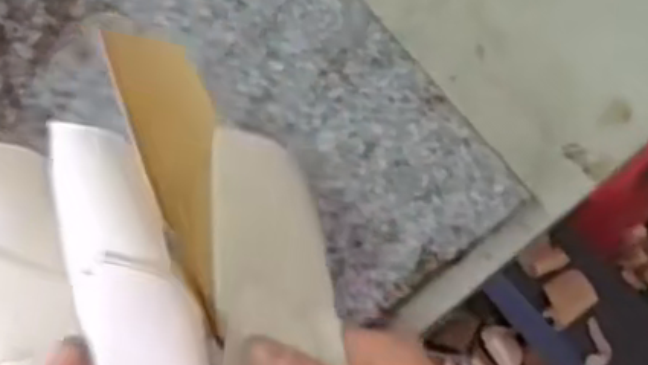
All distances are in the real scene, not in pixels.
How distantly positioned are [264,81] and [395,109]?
7.5cm

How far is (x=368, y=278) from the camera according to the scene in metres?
0.53

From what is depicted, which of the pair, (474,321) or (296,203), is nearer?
(296,203)

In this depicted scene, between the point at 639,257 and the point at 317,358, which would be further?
the point at 639,257

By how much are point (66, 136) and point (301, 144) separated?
17.8 cm

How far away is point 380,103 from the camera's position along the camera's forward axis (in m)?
0.56

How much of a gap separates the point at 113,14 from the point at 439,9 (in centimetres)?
19.5

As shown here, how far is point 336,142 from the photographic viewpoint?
0.55 metres

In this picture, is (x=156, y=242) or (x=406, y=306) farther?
(x=406, y=306)

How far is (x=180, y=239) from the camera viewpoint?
0.39 meters

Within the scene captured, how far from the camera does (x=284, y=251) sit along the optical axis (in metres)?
0.40

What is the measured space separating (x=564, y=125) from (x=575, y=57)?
0.04 m

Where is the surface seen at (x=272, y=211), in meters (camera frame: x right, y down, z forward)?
(-0.021, 0.012, 0.405)

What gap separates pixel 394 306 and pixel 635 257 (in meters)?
0.80

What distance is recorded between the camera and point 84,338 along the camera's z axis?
388 millimetres

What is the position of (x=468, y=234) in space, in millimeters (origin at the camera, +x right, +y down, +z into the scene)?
(77, 27, 538)

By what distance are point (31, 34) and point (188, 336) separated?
26.1 centimetres

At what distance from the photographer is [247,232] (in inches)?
15.85

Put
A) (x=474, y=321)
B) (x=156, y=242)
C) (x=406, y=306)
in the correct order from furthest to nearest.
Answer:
(x=474, y=321) → (x=406, y=306) → (x=156, y=242)

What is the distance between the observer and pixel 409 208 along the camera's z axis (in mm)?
539

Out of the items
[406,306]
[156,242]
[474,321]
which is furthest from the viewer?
[474,321]

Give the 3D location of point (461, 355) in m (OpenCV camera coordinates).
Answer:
(0.155, 0.194, 1.155)

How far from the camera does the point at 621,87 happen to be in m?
0.59
